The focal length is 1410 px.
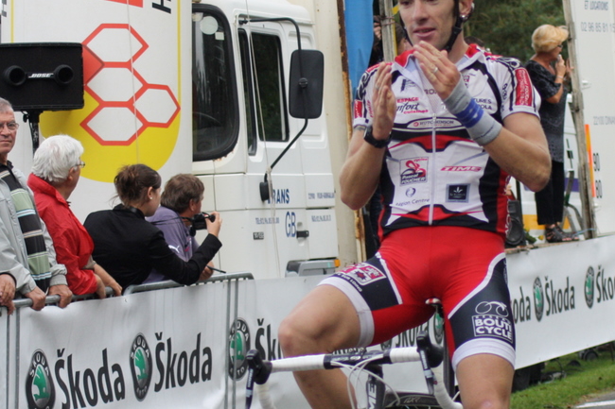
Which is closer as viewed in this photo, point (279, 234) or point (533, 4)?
point (279, 234)

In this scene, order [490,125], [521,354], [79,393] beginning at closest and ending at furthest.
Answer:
[490,125] → [79,393] → [521,354]

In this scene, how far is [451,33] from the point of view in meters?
4.47

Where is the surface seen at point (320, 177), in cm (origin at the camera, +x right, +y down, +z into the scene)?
(10, -22, 1116)

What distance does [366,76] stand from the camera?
445 cm

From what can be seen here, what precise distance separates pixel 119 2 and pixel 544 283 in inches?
215

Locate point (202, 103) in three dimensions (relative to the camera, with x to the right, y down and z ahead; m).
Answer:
(-0.76, -0.74, 10.43)

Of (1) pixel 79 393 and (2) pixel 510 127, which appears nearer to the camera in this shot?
(2) pixel 510 127

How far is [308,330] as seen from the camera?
13.8 feet

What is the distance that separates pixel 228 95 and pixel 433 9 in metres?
6.19

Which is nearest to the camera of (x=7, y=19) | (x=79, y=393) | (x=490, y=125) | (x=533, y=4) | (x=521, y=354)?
(x=490, y=125)

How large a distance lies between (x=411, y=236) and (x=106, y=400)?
415 cm

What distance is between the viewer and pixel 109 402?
8.21m

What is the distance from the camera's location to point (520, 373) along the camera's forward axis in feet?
43.6

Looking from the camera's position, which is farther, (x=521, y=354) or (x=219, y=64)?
(x=521, y=354)

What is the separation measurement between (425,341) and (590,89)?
38.2ft

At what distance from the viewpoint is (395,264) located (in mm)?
4430

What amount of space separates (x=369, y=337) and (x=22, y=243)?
4.15m

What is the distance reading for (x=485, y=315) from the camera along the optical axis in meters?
4.30

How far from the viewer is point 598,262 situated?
14381 millimetres

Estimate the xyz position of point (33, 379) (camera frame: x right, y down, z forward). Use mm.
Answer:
(-1466, 939, 7649)

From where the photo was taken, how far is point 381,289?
4.38 meters

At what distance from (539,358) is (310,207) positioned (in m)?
3.25
